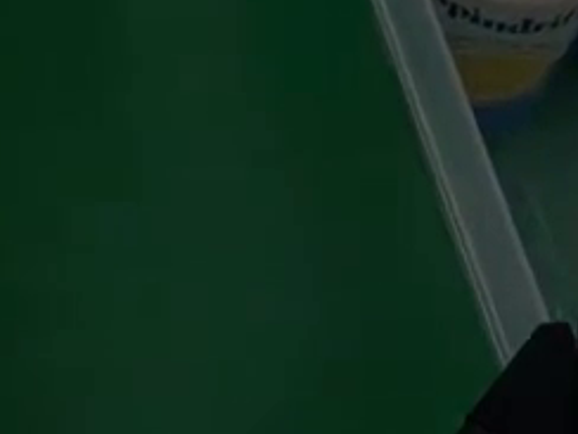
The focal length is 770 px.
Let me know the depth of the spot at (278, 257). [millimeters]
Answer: ~310 millimeters.
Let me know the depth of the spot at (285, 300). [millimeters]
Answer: ~305 millimeters.
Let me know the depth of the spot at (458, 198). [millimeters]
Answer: ~163 millimeters.
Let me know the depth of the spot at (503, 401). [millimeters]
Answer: ~75 millimeters.
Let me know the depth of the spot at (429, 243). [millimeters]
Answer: ~306 millimeters.
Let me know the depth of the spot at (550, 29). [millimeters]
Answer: ~223 millimeters.
